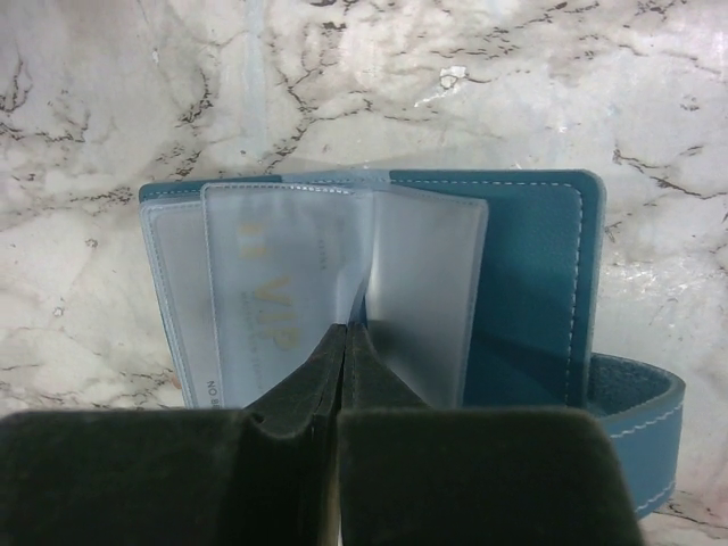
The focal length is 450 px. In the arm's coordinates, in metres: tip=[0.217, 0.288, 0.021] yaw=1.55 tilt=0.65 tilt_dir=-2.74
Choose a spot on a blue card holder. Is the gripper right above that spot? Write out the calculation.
Blue card holder: at (529, 352)
Where the gripper would land: (358, 322)
Offset right in the image ≈ 0.055 m
Offset up in the image ≈ 0.013 m (as if seen from straight overhead; perspective puts the point's pixel below the landing spot)
Image right, in the arm's axes = (cos(yaw), sin(yaw)) = (cos(1.55), sin(1.55)) = (0.021, 1.000)
Image up, in the arm's axes = (-sin(yaw), cos(yaw)) = (-1.000, 0.021)
Move = offset right · image right + offset up · image up = 0.055 · (0.021, 1.000) + 0.013 · (-1.000, 0.021) = (-0.012, 0.055) m
Goal = tip + move = (0.217, 0.288) + (-0.012, 0.055) = (0.205, 0.343) m
Distance to move = √((-0.012)² + 0.055²) = 0.056 m
Lined up (within 0.02 m)? 0.056 ≥ 0.02, so no
